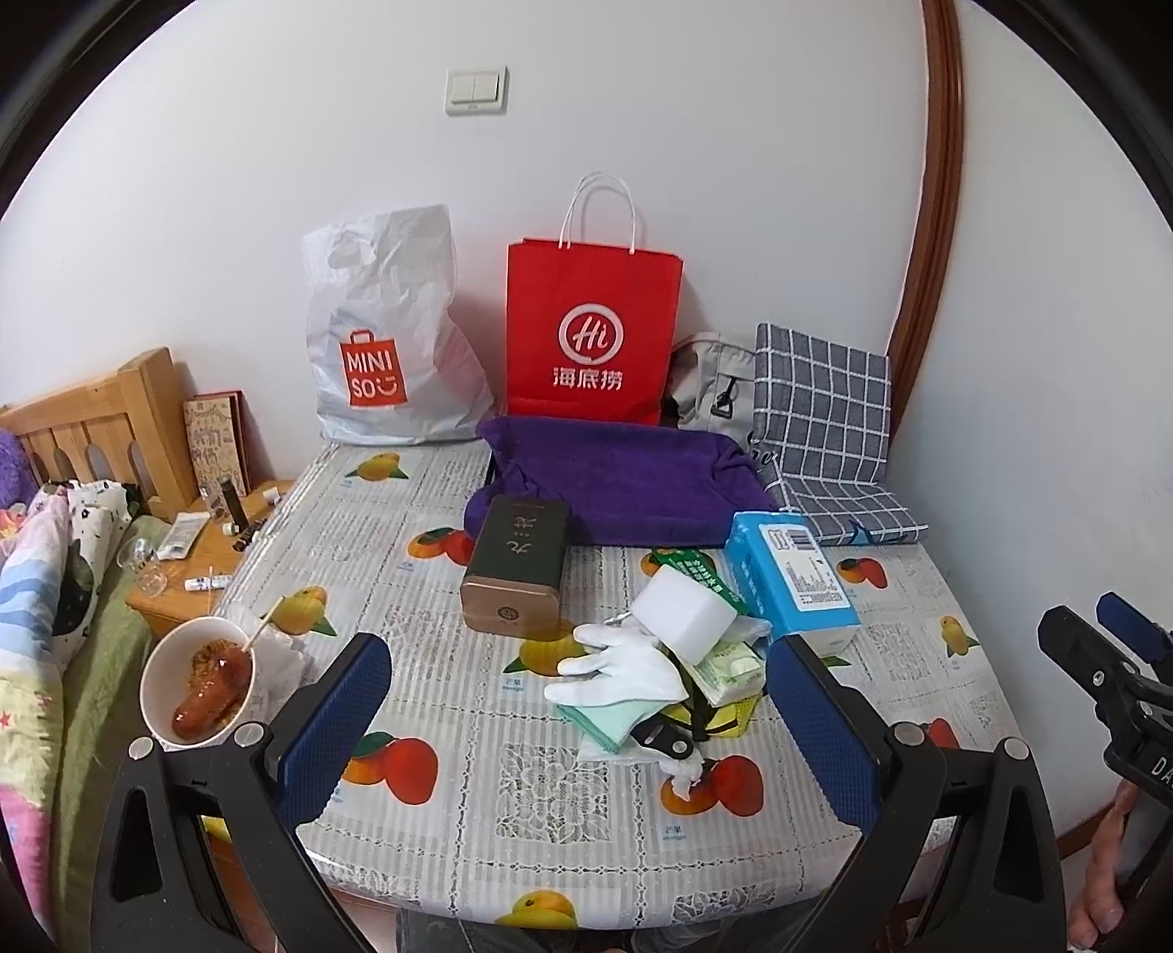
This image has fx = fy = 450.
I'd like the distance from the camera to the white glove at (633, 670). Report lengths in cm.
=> 30.7
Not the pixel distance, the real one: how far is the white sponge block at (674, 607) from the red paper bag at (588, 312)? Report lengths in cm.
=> 40.6
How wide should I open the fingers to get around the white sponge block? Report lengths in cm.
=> 5.0
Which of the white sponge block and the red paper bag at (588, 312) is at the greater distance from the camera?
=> red paper bag
